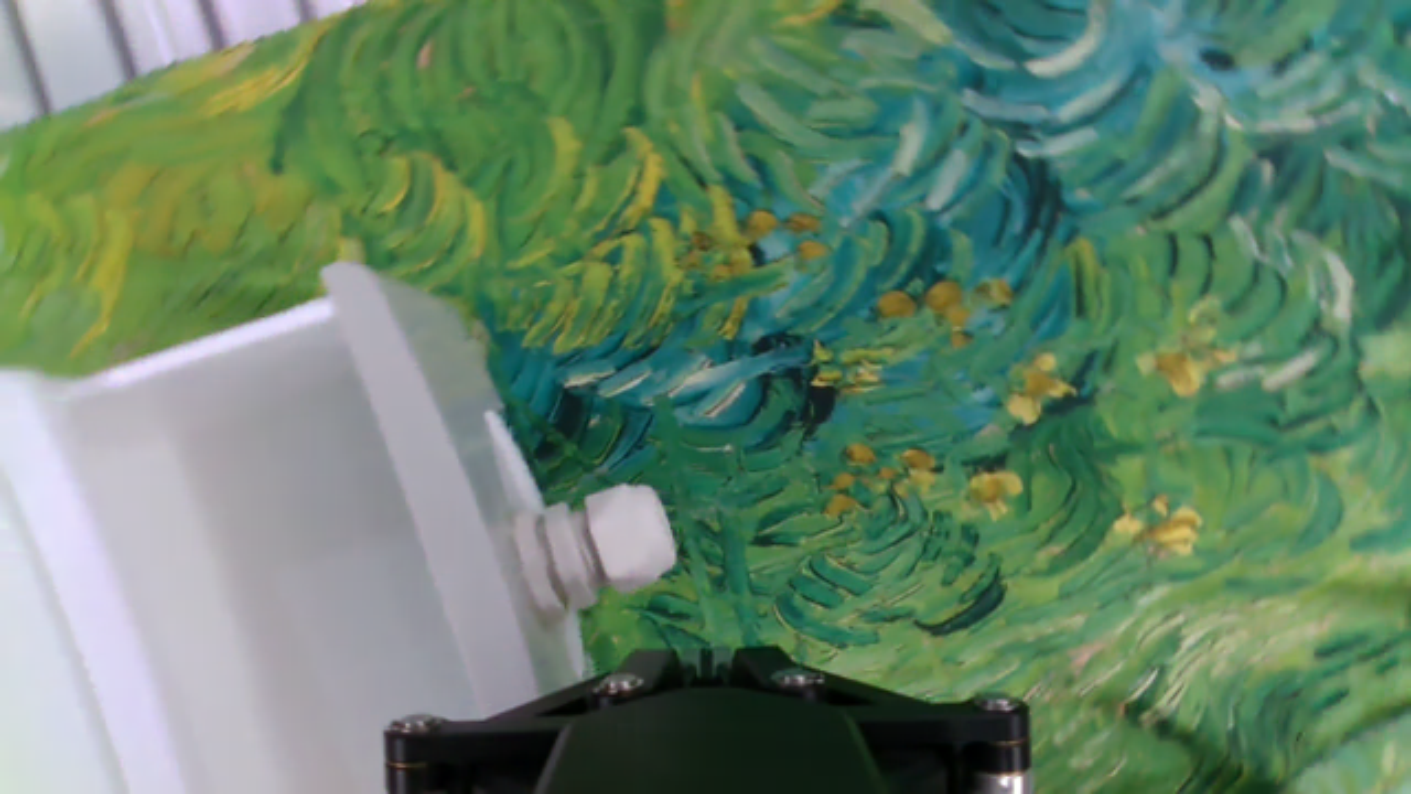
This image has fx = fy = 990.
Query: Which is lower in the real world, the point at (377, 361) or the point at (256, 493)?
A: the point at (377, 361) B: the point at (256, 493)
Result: B
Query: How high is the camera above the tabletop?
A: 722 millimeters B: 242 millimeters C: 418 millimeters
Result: C
